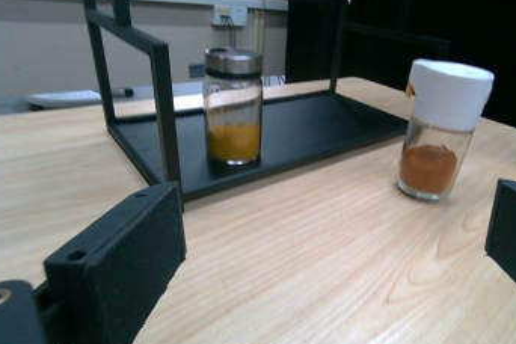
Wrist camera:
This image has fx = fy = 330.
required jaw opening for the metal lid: 28 mm
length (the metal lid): 58 mm
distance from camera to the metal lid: 335 mm
